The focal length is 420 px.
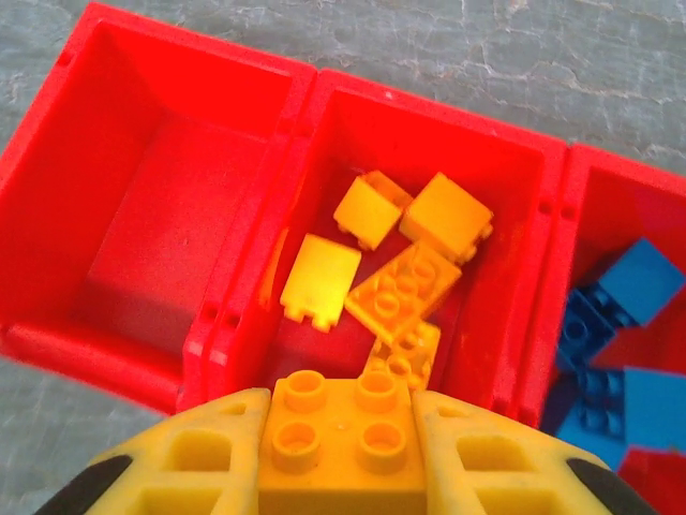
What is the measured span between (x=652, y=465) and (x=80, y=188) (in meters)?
0.341

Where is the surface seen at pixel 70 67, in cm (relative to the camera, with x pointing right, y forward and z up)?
(-13.1, 19.6, 8.8)

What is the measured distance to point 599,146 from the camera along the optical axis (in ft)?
0.903

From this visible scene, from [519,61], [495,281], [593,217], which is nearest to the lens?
[495,281]

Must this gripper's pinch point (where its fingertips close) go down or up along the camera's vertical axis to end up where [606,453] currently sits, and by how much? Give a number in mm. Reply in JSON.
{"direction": "down", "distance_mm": 60}

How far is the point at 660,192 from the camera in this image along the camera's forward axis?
0.187m

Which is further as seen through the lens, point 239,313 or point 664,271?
point 664,271

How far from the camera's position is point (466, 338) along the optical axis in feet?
0.707

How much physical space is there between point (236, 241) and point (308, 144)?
0.176 feet

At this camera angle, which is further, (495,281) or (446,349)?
(446,349)

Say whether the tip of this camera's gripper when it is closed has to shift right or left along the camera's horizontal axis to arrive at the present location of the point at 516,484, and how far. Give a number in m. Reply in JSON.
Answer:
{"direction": "right", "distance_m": 0.023}

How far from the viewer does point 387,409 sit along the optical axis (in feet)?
0.256

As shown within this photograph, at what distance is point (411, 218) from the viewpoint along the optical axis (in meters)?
0.228

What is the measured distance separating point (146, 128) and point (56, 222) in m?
0.081

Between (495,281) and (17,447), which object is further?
(17,447)

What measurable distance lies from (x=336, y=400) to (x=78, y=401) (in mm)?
226

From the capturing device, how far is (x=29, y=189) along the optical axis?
0.636 ft

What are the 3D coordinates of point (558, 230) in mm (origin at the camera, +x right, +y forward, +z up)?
(91, 179, 10)

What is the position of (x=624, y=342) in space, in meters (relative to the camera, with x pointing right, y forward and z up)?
(0.163, 0.244, -0.052)

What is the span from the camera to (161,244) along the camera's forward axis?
0.838 feet

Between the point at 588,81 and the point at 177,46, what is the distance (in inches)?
10.39

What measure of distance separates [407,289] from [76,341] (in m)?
0.168

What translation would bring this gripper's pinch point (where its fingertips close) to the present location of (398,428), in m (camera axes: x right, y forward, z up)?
(0.008, -0.022, 0.006)

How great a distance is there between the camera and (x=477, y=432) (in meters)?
0.070

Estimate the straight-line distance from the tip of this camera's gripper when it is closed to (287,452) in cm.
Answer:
3.0

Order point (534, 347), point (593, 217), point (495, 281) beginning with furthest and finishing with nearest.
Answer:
1. point (593, 217)
2. point (495, 281)
3. point (534, 347)

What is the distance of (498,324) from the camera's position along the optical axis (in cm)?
17.9
